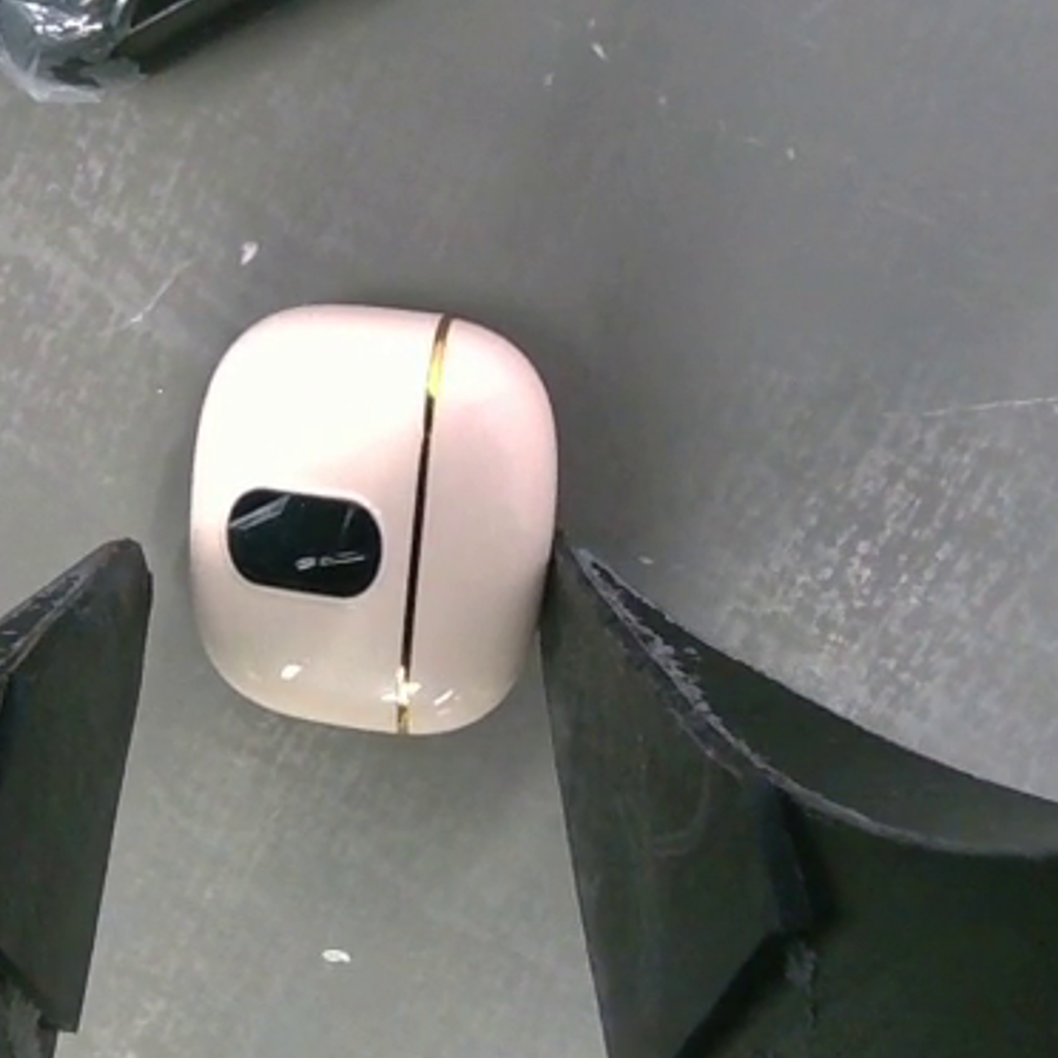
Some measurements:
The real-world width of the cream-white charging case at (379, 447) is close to 44 millimetres.
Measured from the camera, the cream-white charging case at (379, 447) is 130 millimetres away.
